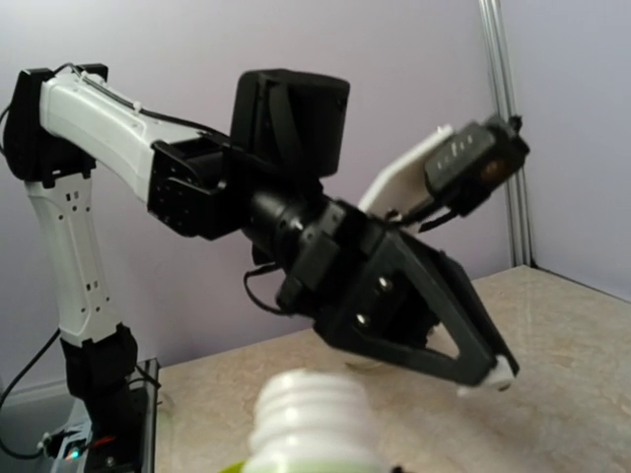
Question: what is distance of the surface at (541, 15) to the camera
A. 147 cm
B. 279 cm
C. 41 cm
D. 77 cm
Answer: D

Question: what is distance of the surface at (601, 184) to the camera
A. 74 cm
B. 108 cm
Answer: A

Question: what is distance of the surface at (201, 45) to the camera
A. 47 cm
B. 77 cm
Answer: B

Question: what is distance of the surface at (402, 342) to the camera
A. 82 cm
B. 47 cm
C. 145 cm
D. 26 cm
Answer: D

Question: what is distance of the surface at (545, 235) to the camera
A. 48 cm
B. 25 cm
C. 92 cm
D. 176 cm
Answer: C

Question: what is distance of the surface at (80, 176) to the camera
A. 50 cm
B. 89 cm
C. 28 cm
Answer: A

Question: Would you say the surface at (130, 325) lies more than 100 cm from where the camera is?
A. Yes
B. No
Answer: B

